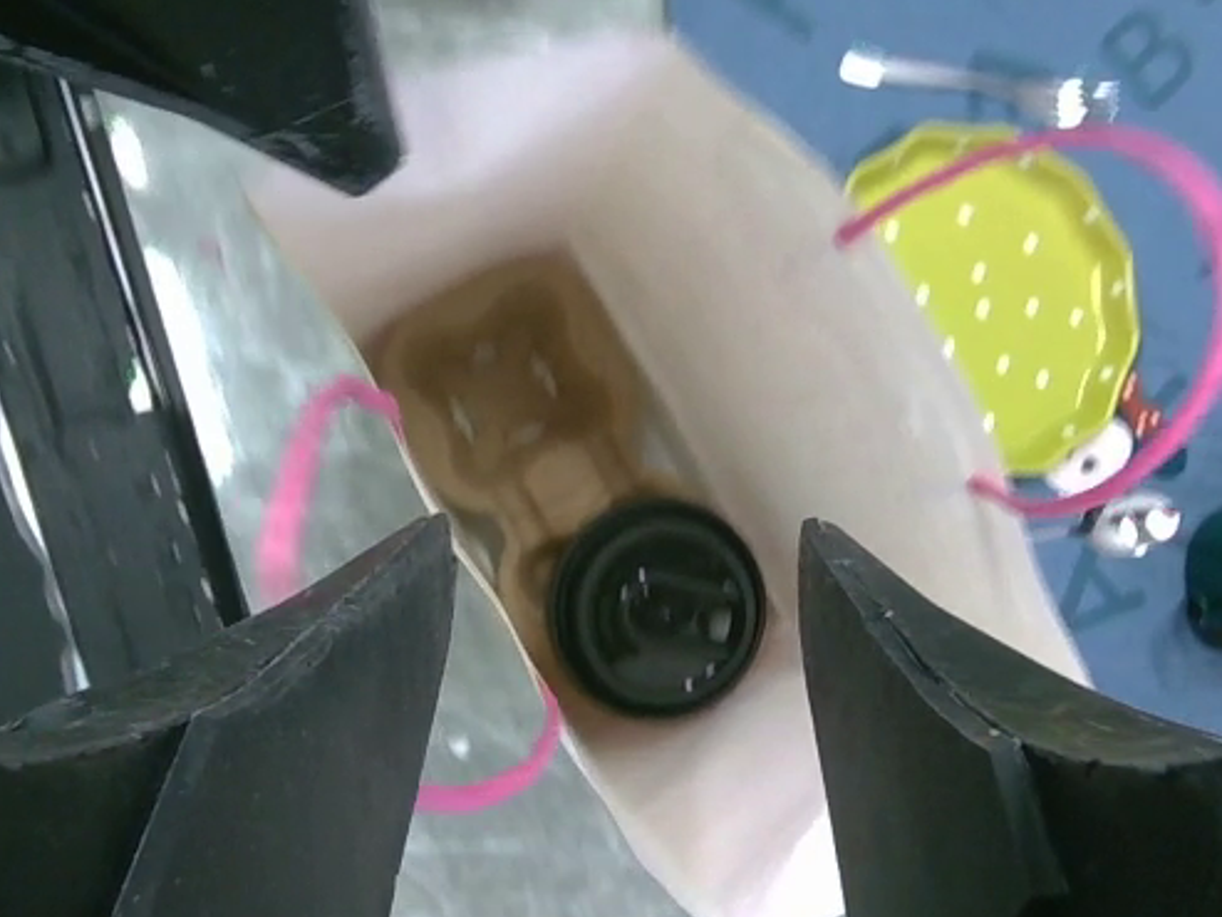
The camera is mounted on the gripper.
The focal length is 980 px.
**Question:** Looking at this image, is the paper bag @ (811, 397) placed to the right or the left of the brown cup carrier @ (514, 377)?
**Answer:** Right.

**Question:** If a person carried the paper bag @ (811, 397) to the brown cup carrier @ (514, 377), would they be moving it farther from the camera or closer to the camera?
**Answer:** Farther.

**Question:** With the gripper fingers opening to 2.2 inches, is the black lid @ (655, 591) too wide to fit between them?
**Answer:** Yep.

